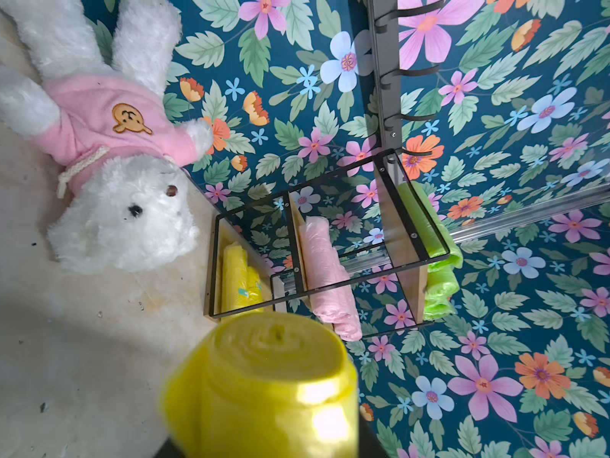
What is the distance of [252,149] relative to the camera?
0.518 m

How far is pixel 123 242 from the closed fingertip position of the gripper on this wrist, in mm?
209

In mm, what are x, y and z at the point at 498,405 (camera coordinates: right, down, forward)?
(452, 393, 665)

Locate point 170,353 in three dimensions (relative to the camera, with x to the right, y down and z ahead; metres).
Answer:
(-0.180, 0.155, 0.320)

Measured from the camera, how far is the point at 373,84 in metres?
0.472

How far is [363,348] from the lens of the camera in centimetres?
80.6

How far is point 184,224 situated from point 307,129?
1.068ft

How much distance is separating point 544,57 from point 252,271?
0.614 m

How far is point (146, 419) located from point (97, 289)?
0.145 m

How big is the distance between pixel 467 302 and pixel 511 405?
0.760 feet

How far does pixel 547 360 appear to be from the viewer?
2.231 feet

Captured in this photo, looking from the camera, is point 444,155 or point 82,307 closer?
point 82,307

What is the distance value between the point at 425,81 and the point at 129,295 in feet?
1.835

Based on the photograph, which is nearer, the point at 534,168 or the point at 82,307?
the point at 82,307

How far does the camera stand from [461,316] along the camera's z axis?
77.8 cm

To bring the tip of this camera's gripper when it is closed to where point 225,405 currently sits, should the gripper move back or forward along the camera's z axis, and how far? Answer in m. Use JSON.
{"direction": "back", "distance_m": 0.035}

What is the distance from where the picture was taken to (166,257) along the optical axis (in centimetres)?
26.6

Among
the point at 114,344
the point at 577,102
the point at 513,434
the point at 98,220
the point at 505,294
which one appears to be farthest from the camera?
the point at 505,294

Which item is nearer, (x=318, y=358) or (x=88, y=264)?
(x=318, y=358)

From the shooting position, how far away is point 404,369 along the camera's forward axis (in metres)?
0.751

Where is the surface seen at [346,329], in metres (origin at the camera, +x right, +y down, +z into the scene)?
(0.079, 0.190, 0.528)

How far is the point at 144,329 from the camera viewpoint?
29.0 centimetres

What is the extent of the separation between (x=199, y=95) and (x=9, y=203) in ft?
1.010

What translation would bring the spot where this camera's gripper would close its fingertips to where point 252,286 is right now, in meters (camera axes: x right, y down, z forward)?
(-0.098, 0.057, 0.415)

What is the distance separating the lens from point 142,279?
308 millimetres

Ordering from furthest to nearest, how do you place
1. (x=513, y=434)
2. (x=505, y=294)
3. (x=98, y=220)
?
(x=505, y=294), (x=513, y=434), (x=98, y=220)

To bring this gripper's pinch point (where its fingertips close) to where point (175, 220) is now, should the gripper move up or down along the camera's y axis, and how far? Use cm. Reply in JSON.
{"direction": "up", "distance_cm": 6.0}
